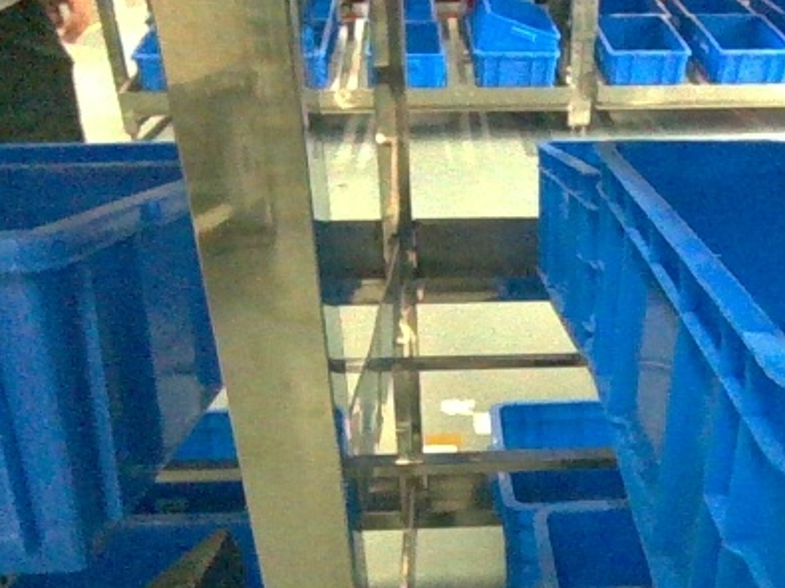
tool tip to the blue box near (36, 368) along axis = 24.0 cm
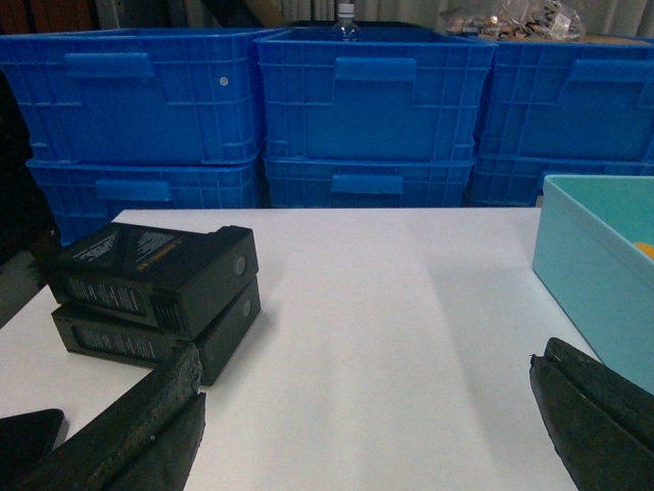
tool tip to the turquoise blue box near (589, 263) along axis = 20.2 cm
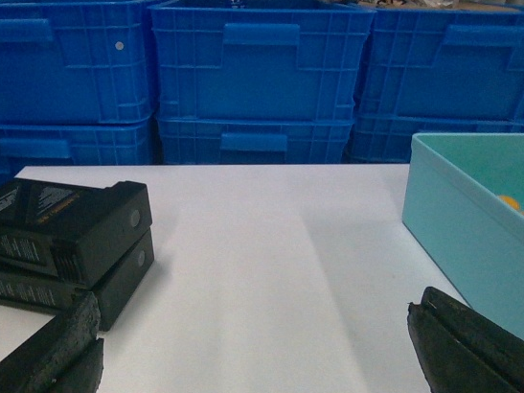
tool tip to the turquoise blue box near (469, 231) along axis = 18.6 cm
